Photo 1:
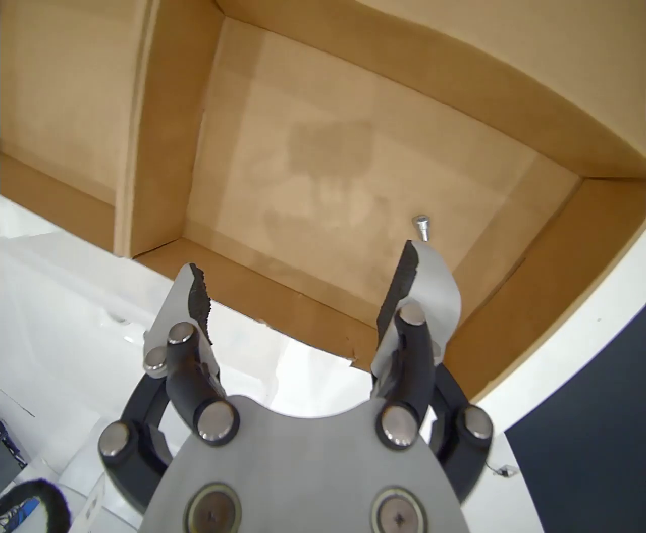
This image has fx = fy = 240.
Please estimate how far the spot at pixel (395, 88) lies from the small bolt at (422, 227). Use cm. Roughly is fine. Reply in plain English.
I'd say 11 centimetres.
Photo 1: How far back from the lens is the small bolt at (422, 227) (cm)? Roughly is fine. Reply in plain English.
The depth is 20 centimetres.
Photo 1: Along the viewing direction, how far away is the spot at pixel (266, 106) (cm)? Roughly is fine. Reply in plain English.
20 centimetres or so.
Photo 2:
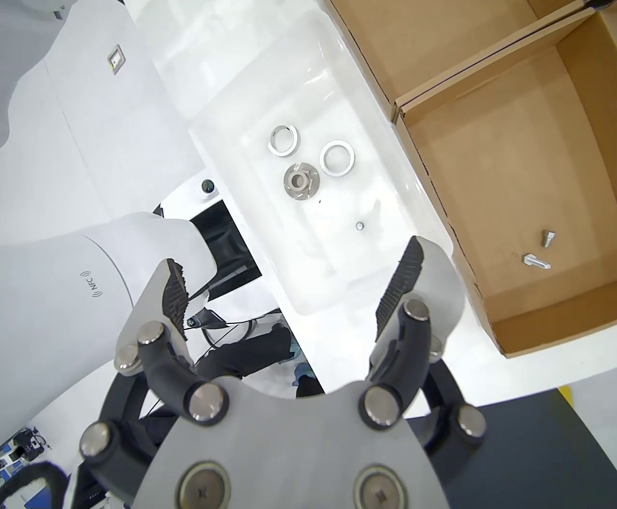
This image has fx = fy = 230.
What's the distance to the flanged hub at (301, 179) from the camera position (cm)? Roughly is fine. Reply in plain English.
35 centimetres, roughly.
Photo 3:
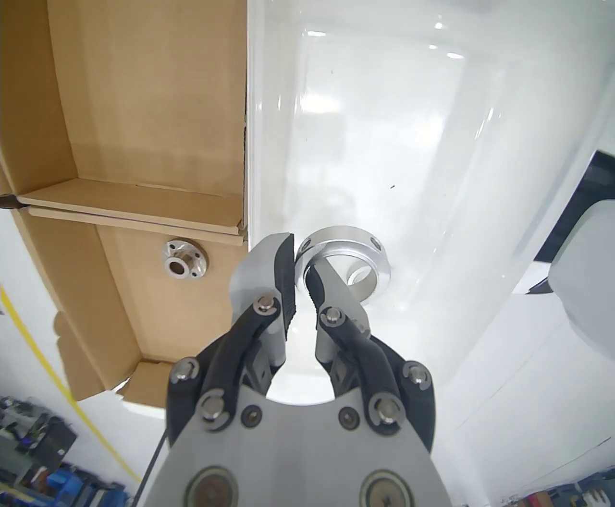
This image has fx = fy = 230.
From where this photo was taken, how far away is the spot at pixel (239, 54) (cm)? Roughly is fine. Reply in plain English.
18 centimetres, roughly.
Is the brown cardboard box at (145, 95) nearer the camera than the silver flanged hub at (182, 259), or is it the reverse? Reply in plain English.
The brown cardboard box is nearer.
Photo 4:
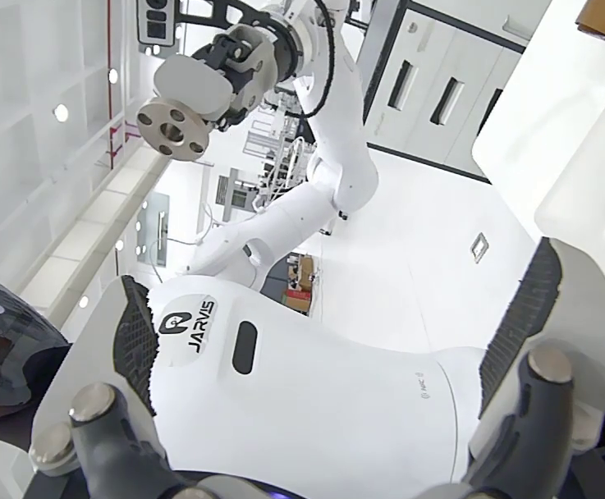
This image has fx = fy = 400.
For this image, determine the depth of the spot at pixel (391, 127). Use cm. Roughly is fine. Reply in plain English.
It's roughly 103 centimetres from the lens.
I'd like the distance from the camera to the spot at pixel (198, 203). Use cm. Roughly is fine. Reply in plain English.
Estimated at 599 centimetres.
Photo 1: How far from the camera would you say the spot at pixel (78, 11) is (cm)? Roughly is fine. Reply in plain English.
It's 19 centimetres away.
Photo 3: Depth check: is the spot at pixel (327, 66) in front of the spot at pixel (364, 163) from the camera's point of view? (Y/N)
Y
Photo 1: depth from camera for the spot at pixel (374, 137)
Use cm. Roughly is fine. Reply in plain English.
Roughly 19 centimetres.
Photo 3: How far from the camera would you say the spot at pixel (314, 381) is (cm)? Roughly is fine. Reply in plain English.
The camera is 39 centimetres from the spot at pixel (314, 381).
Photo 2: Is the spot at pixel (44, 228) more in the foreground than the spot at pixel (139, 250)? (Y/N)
N
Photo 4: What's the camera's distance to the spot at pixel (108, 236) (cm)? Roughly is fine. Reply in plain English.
Roughly 537 centimetres from the viewpoint.
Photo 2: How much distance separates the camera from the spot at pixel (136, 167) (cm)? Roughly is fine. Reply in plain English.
Looks like 127 centimetres.
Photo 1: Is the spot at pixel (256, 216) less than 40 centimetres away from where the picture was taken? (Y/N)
Y
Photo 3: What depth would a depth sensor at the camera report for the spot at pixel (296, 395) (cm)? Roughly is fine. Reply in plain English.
Somewhere near 42 centimetres.
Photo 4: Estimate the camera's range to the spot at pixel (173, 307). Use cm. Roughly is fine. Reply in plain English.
The spot at pixel (173, 307) sits about 45 centimetres away.
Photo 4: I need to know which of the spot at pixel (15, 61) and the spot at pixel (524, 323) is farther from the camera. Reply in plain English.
My answer is the spot at pixel (15, 61).
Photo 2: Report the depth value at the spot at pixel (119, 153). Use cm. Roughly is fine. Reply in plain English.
Close to 129 centimetres.
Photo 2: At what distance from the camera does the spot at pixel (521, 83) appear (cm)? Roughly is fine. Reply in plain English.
It's roughly 24 centimetres from the lens.
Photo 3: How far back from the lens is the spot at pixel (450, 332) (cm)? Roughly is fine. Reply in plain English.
Estimated at 32 centimetres.
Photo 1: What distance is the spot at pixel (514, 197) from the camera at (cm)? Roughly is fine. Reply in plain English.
That's 18 centimetres.
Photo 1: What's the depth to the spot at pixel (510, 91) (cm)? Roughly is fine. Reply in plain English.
Approximately 12 centimetres.
